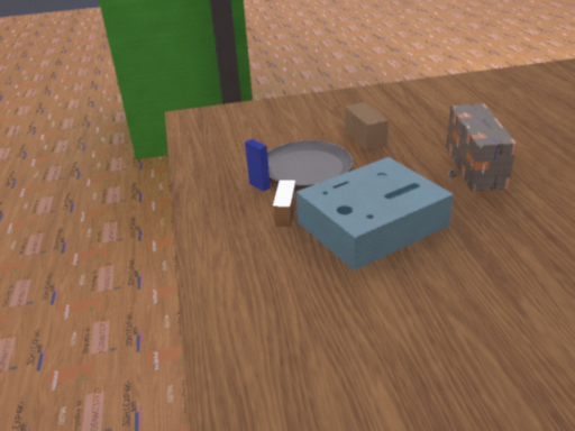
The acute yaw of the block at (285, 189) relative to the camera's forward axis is 9 deg.
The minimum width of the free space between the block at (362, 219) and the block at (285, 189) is 9 mm.
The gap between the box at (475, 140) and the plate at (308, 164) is 174 mm.
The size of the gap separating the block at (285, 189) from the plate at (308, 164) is 28 mm.
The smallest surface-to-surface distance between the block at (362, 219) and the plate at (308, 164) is 51 mm.
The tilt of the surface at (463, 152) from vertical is 0 deg.
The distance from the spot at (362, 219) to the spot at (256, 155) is 229 mm.
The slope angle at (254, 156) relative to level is 90 deg.
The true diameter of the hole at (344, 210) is 23 mm.
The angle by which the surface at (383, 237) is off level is 90 deg.
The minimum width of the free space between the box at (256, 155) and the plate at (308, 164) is 10 mm.
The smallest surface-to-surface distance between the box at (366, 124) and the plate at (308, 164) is 41 mm.
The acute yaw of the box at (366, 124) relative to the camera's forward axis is 18 deg.
